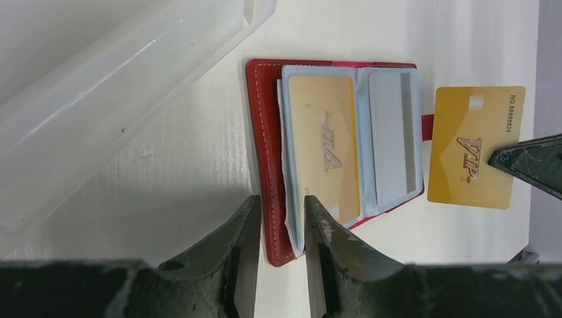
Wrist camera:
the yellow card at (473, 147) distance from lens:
221 mm
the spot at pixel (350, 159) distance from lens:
188 mm
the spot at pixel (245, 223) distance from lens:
104 mm
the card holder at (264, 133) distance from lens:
151 mm
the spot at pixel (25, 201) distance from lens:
98 mm
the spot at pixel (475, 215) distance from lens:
357 mm
